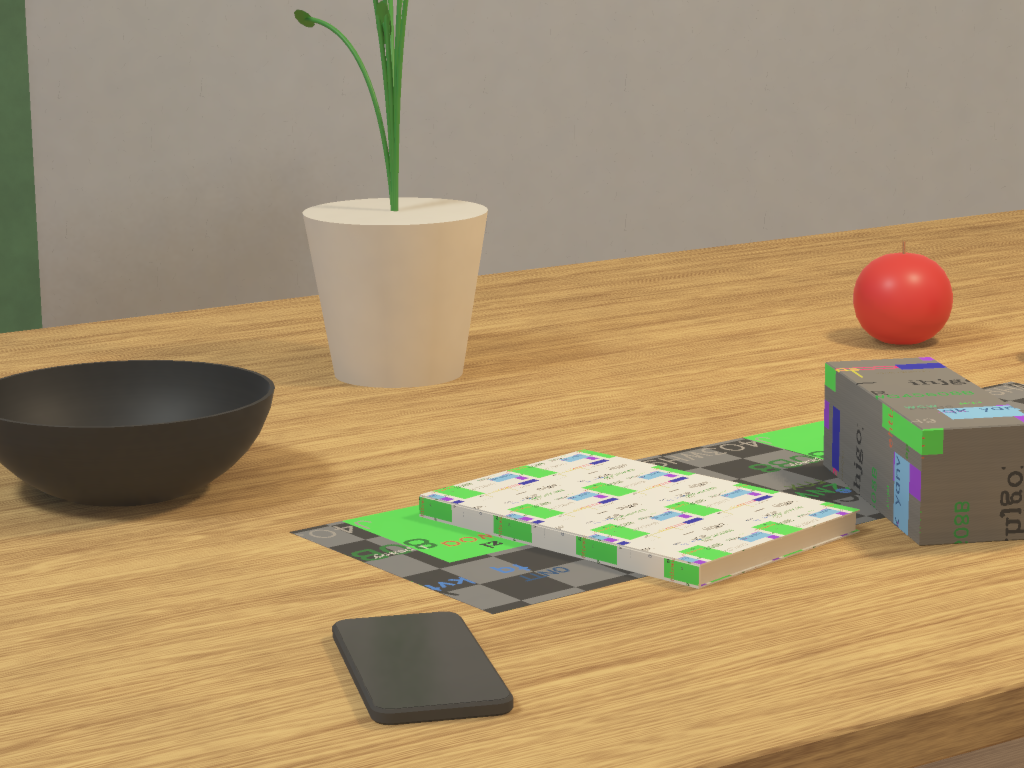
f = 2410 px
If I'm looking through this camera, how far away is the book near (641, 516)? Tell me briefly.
About 1.45m.
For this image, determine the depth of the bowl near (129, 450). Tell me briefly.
Somewhere near 1.48m.
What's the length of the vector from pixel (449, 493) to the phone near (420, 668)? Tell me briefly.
Just about 0.31m.
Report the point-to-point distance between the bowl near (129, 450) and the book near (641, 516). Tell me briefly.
About 0.32m, straight-line.
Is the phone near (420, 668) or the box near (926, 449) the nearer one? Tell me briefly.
I'd say the phone.
